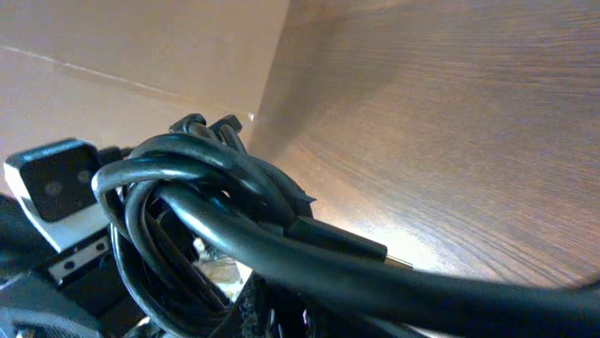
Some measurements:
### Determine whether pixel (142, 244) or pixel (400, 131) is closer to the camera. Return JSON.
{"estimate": "pixel (142, 244)"}

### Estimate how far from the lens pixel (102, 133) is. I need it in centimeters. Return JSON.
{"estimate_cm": 78.9}

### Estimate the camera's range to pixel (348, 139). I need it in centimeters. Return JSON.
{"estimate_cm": 50.2}

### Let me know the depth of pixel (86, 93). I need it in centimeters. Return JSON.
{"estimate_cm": 74.7}

